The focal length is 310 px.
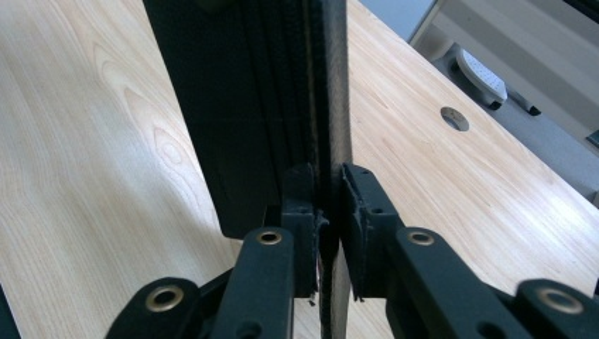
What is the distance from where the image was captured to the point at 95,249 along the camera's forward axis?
21.0 cm

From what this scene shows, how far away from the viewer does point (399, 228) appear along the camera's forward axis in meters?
0.077

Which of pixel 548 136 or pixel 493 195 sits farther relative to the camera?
pixel 548 136

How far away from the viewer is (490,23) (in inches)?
47.36

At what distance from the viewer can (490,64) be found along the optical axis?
1.258 m

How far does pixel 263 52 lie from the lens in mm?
131

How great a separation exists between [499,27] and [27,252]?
59.23 inches

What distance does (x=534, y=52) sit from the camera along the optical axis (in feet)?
3.718

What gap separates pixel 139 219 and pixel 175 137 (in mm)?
86

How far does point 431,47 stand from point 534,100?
1.994ft

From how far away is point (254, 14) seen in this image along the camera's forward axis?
0.119 meters

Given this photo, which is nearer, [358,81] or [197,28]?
[197,28]

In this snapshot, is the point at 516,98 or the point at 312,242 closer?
the point at 312,242

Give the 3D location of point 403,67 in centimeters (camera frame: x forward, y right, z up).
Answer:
(49.5, 16.9, 16.5)

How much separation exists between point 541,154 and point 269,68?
1924mm

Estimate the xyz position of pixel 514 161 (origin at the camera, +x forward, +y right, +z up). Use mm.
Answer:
(438, 310, 11)

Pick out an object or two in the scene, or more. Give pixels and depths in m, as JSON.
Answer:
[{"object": "folded wallet", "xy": [239, 106], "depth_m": 0.156}]

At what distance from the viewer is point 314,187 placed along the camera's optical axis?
94mm
